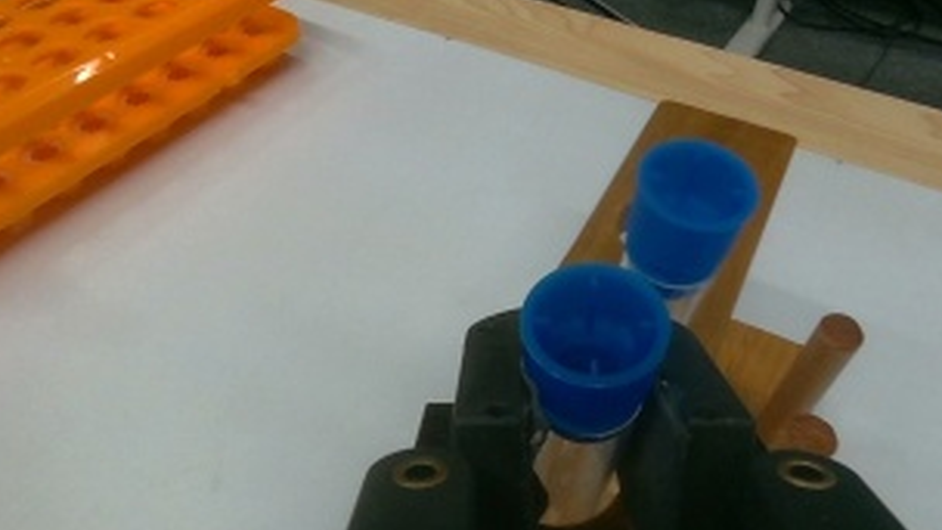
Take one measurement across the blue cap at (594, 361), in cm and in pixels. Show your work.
Actual size ~ 2.1 cm
Endpoints: (594, 265), (594, 438)
Size in the image = 438 - 265 = 173 px
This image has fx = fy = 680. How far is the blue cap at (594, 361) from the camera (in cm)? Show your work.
Depth = focal length * actual size / size in the image = 680 * 2.1 / 173 = 8.3 cm
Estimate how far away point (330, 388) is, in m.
0.22
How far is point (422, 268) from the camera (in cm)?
25.1
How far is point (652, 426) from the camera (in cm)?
8.1
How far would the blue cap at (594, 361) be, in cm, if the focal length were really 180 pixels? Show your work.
Depth = focal length * actual size / size in the image = 180 * 2.1 / 173 = 2.2 cm
